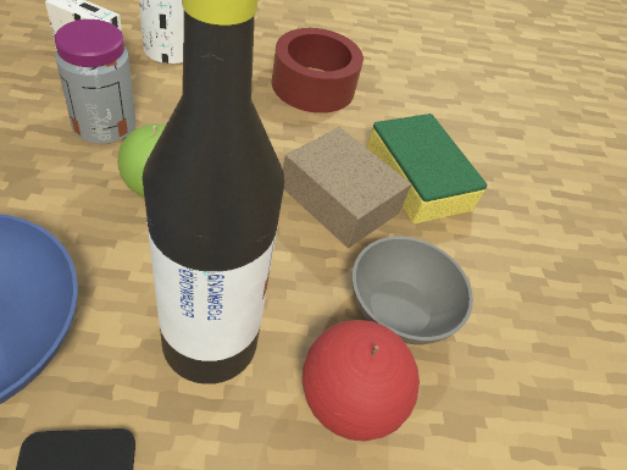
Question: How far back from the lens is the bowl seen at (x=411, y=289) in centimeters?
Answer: 49

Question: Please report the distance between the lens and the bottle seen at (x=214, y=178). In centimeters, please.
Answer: 25

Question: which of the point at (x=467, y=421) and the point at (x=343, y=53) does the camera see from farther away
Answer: point at (x=343, y=53)

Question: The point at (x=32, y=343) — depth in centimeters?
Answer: 40

